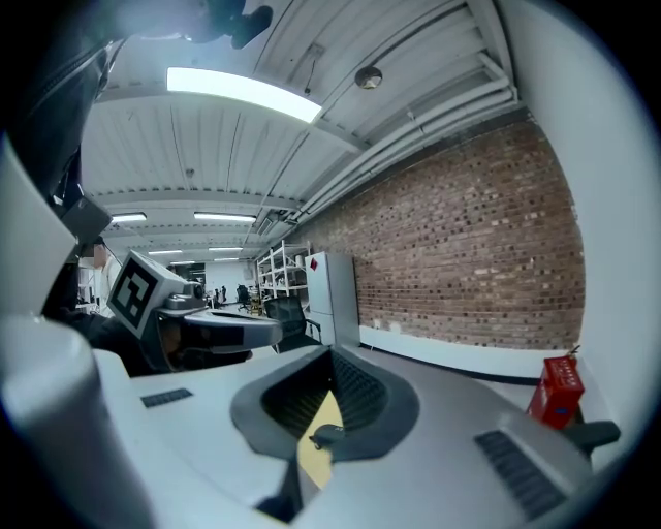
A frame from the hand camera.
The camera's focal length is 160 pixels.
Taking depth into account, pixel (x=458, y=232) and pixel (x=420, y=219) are 428 mm apart.
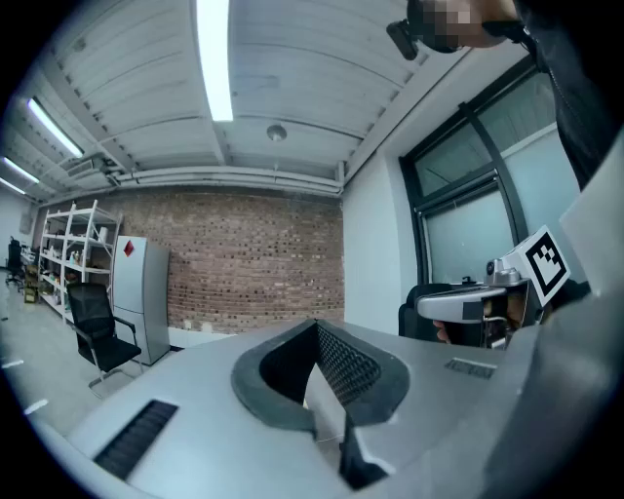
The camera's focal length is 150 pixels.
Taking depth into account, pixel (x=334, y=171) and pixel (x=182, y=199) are 2472 mm apart.
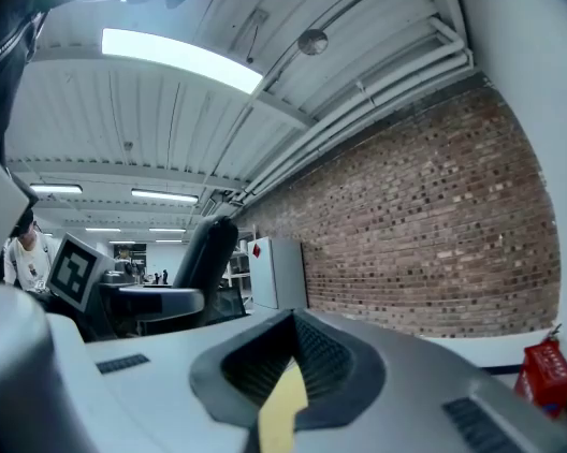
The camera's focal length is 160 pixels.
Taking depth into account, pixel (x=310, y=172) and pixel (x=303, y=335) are 2265 mm apart.
